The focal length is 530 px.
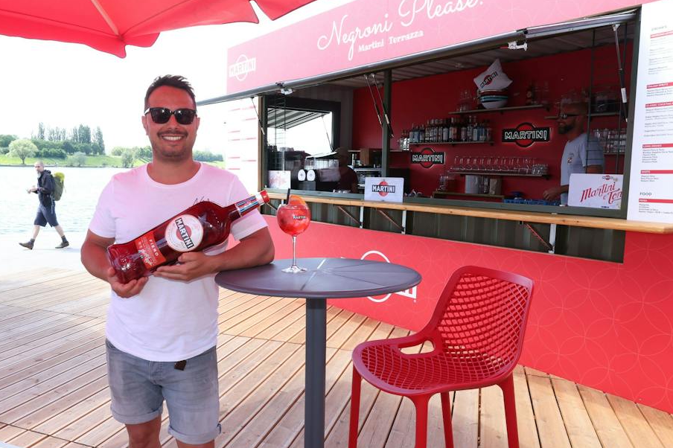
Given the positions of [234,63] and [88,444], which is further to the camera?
[234,63]

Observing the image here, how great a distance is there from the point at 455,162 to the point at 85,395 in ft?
19.6

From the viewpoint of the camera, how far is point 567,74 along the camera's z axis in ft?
22.1

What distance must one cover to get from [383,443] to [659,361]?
194cm

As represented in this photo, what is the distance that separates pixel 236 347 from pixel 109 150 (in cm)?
3452

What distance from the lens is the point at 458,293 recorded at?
6.93ft

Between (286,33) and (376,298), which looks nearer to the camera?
(376,298)

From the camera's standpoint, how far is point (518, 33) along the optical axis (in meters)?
4.03

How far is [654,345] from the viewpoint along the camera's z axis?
3.64 metres

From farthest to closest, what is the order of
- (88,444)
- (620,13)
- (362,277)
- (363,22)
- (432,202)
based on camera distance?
1. (363,22)
2. (432,202)
3. (620,13)
4. (88,444)
5. (362,277)

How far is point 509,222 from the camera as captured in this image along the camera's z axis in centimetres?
442

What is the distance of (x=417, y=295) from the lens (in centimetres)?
502

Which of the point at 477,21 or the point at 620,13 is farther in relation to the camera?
the point at 477,21

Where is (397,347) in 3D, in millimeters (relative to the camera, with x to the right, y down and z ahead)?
(217, 470, 2036)

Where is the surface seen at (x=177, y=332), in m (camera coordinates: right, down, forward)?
(-0.51, 0.34, 1.61)

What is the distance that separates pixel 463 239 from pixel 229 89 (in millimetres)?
5490

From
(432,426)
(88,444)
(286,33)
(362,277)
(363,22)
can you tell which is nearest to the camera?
(362,277)

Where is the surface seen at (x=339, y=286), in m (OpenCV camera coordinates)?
(0.00, 0.18, 1.54)

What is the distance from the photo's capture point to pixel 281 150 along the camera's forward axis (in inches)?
317

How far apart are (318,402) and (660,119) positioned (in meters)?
3.11

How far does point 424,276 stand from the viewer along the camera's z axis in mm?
4950

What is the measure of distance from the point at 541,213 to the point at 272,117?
490cm

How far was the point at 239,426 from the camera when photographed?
2.93 metres
